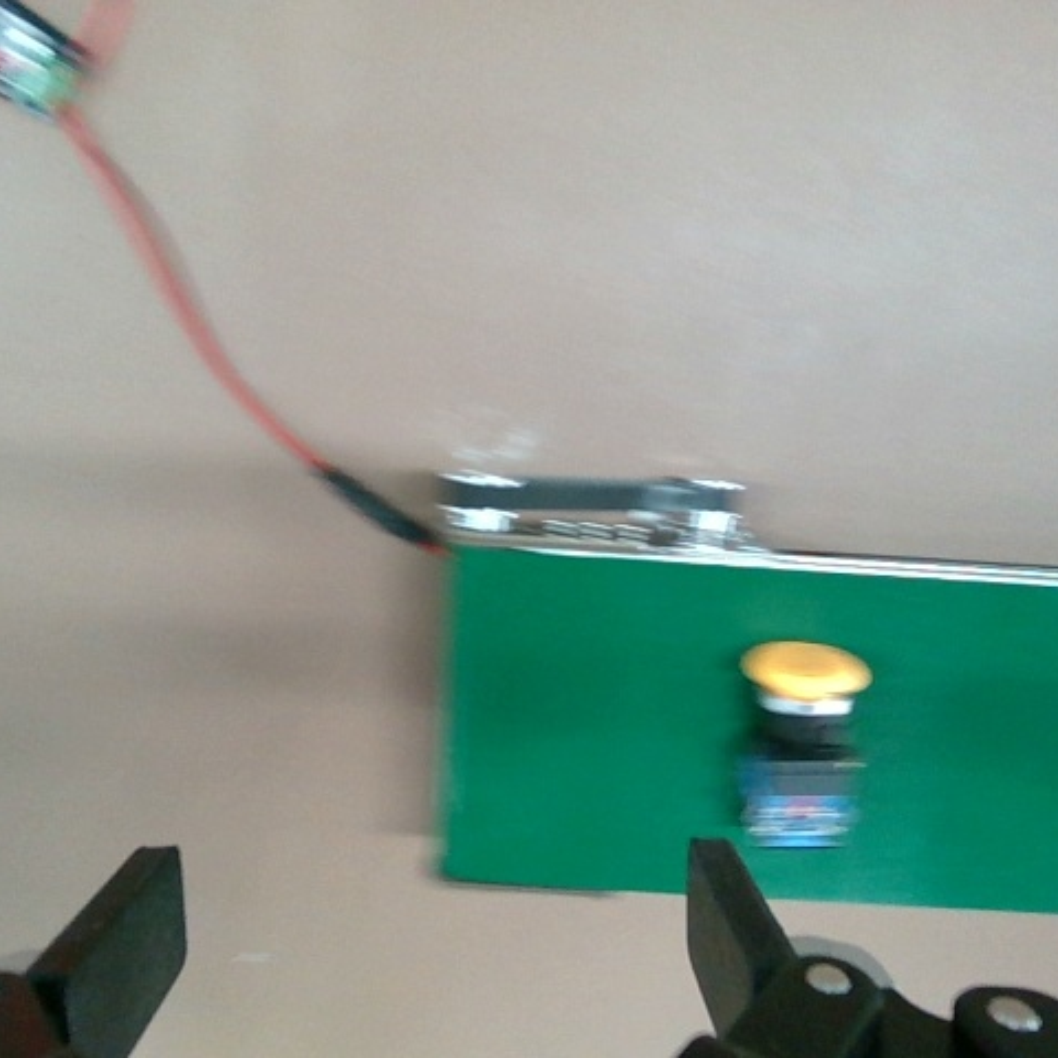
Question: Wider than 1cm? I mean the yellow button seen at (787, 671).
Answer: yes

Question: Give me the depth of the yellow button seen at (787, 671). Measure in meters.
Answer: ~0.341m

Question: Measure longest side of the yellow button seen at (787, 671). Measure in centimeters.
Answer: ~5.1cm

